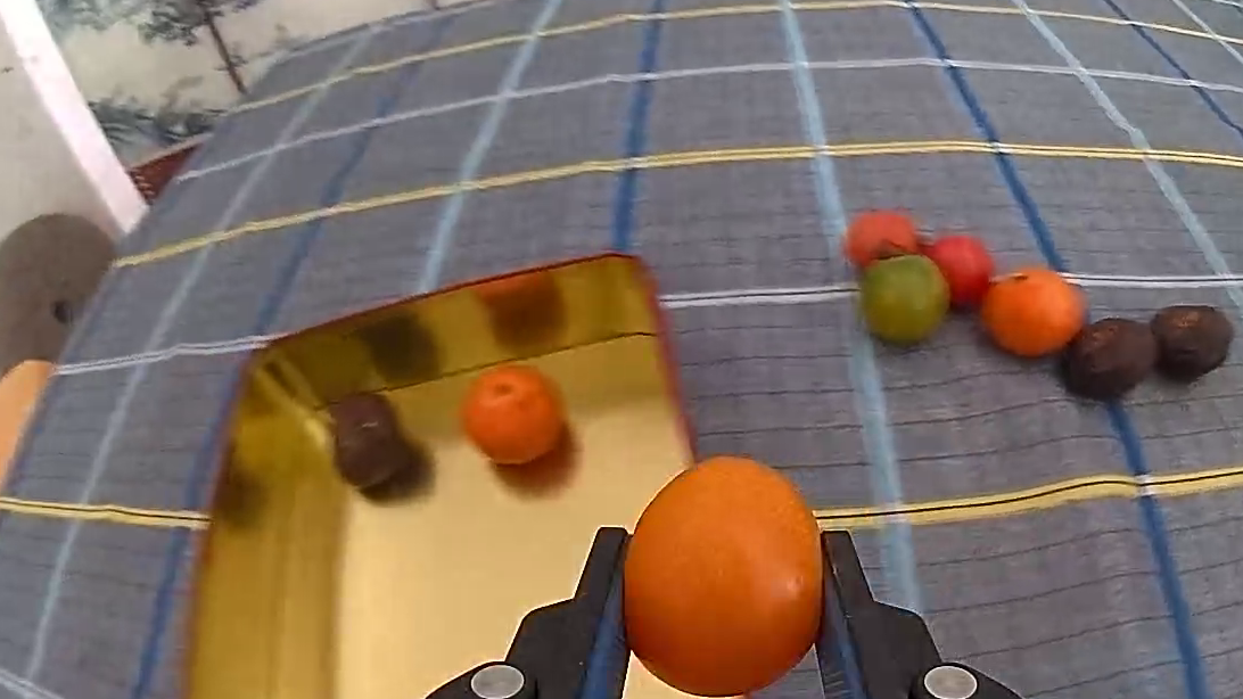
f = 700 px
Because of the dark brown fruit near column 1193, row 332, which side of the frame is the risky lane, left or right?

right

If pixels are streamed from the bottom row upward, does the orange near column 725, row 553 arrive after the dark brown fruit near column 1193, row 332?

no

If this image were projected onto a see-through screen, is the dark brown fruit near column 1193, row 332 on the left or right for viewers behind the screen?

left

If you crop this photo from the bottom edge upward, is the dark brown fruit near column 1193, row 332 the last of the two to be cut away, compared with the orange near column 725, row 553?

yes

